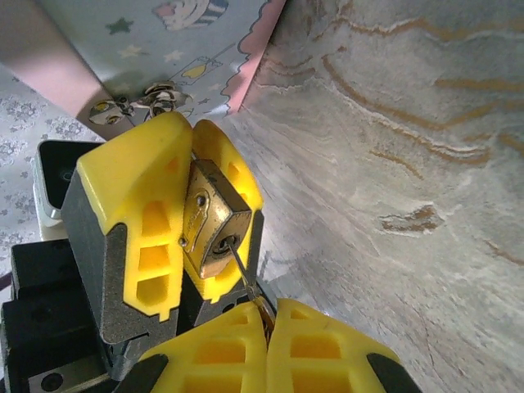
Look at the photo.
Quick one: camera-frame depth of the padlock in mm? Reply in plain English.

Somewhere near 95 millimetres.

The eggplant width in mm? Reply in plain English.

I can't tell, because I don't see any eggplant.

